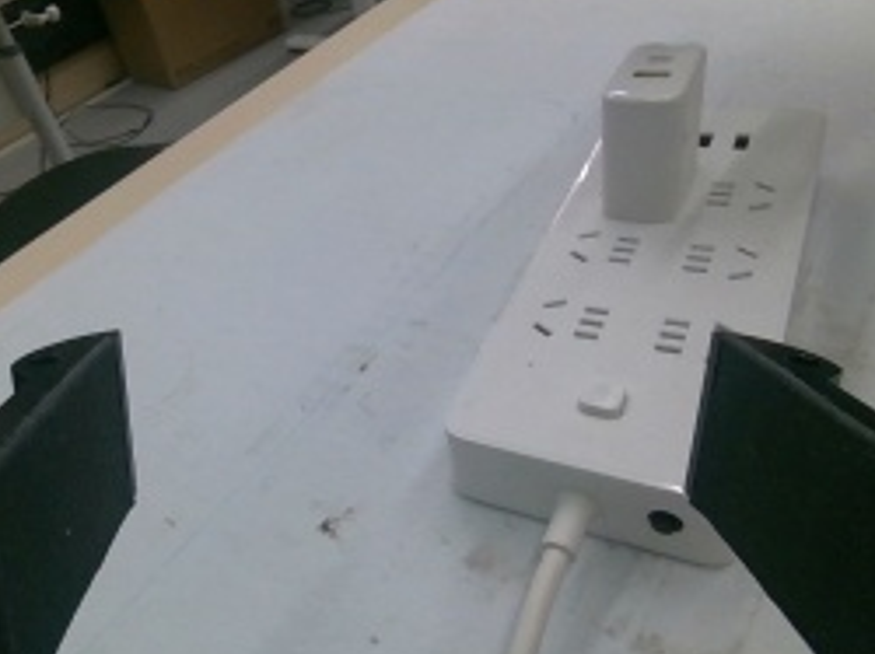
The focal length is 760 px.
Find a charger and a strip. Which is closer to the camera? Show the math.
Charger: at (652, 134), depth ≈ 26.9 cm
Strip: at (652, 330), depth ≈ 24.4 cm
Comparison: 24.4 < 26.9
Closer: strip
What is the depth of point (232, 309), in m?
0.358
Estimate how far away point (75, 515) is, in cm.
8.5
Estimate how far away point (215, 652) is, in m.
0.220
